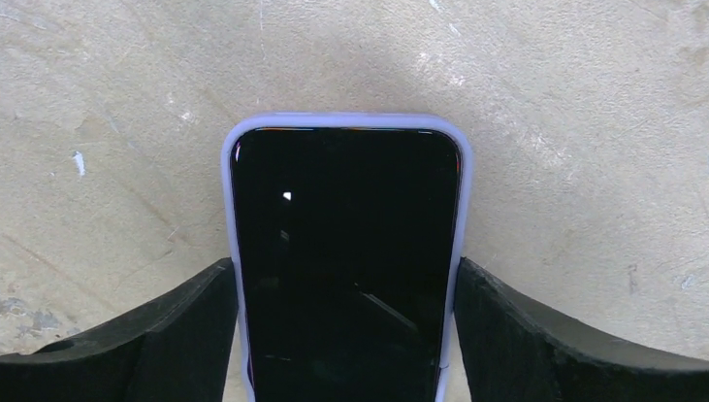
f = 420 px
Query: Estimate the distance from the camera to pixel (465, 265).
Result: 133 mm
Query: Under 60 mm from the camera, pixel (274, 221)?
Result: no
Query: Has pixel (342, 281) got more than 60 mm of space between it and the camera?
Result: yes
Query: How much distance separates the camera from pixel (467, 36)?
Result: 124 mm
Query: Depth estimate for pixel (52, 186), please.
Result: 143 mm
